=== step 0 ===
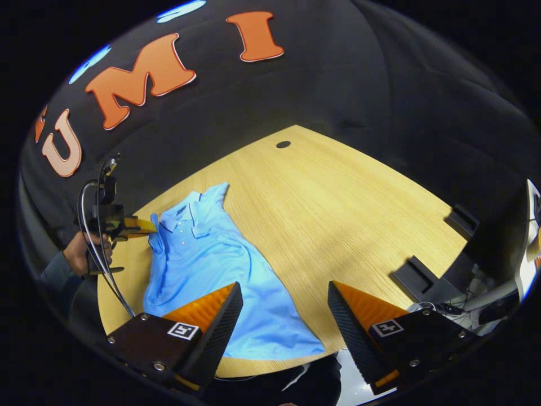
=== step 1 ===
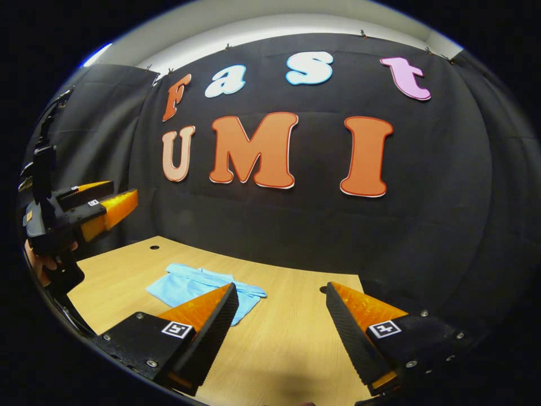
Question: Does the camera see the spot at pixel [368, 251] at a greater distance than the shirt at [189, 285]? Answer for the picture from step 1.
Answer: Yes.

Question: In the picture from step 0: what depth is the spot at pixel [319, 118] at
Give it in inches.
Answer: 25.8 inches.

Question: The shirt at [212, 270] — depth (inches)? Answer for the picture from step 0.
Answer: 12.1 inches.

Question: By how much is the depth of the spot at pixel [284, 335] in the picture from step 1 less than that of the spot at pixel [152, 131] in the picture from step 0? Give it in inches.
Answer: 5.9 inches.

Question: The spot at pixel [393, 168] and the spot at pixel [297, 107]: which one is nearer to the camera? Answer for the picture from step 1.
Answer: The spot at pixel [393, 168].

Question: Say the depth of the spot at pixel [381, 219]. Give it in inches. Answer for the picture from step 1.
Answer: 20.2 inches.

